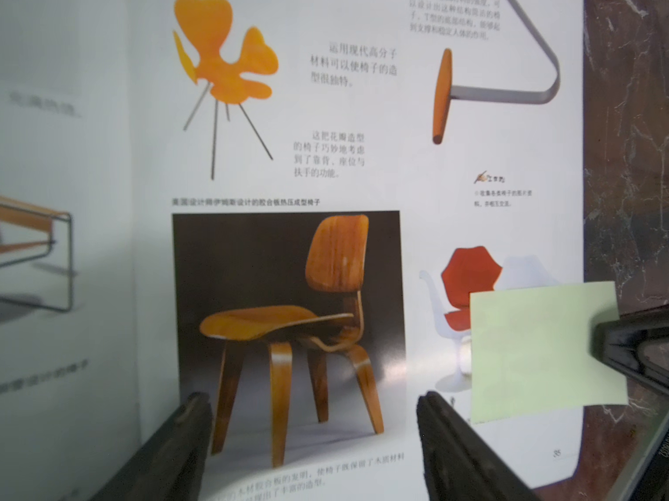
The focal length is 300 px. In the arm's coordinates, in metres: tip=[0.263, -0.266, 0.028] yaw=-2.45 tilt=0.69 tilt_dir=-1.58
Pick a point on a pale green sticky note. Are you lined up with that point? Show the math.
Pale green sticky note: pixel (537, 372)
Spot straight below the gripper: (291, 382)
Offset right in the image ≈ 0.109 m
Offset up in the image ≈ -0.006 m, after correcting for the viewing angle (in raw pixels, the point is above the landing spot)
Image right, in the arm's axes = (cos(yaw), sin(yaw)) = (cos(-2.45), sin(-2.45)) = (-0.770, -0.638)
Image up, in the arm's axes = (-sin(yaw), cos(yaw)) = (0.638, -0.770)
Move = offset right × image right + offset up × image up = 0.109 × (-0.770, -0.638) + (-0.006) × (0.638, -0.770) = (-0.088, -0.065) m
New position = tip + move = (0.263, -0.266) + (-0.088, -0.065) = (0.175, -0.331) m
Distance to move = √((-0.088)² + (-0.065)²) = 0.109 m
Lined up (within 0.02 m)? 0.109 ≥ 0.02, so no
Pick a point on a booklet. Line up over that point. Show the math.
Booklet: pixel (221, 180)
Spot straight below the gripper: (291, 382)
Offset right in the image ≈ -0.026 m
Offset up in the image ≈ 0.069 m
Image right, in the arm's axes = (cos(yaw), sin(yaw)) = (cos(-2.45), sin(-2.45)) = (-0.770, -0.638)
Image up, in the arm's axes = (-sin(yaw), cos(yaw)) = (0.638, -0.770)
Move = offset right × image right + offset up × image up = -0.026 × (-0.770, -0.638) + 0.069 × (0.638, -0.770) = (0.064, -0.037) m
New position = tip + move = (0.263, -0.266) + (0.064, -0.037) = (0.327, -0.303) m
Distance to move = √(0.064² + (-0.037)²) = 0.074 m
Lined up before the move (within 0.02 m)? 0.074 ≥ 0.02, so no
